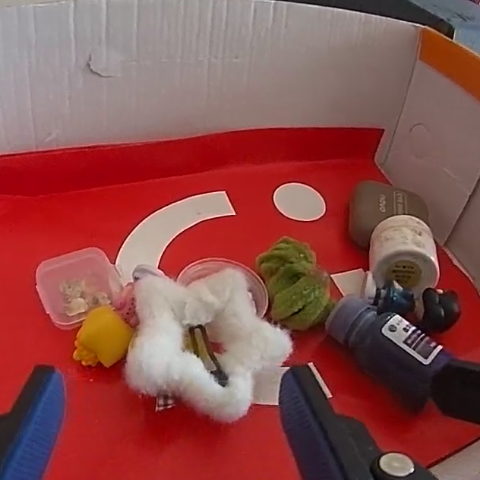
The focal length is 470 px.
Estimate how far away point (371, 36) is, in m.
0.241
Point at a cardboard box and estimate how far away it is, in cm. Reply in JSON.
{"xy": [83, 73], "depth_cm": 22.2}
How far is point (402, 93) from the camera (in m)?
0.270
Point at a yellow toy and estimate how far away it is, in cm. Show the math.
Location: (104, 337)
Endpoints: (87, 365), (118, 314)
Size in pixels = sqrt((118 - 87)**2 + (365 - 314)**2) = 60 px
True size ~ 2.4 cm
Depth = focal length * true size / size in pixels = 470 * 2.4 / 60 = 18.8 cm
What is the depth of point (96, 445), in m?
0.157
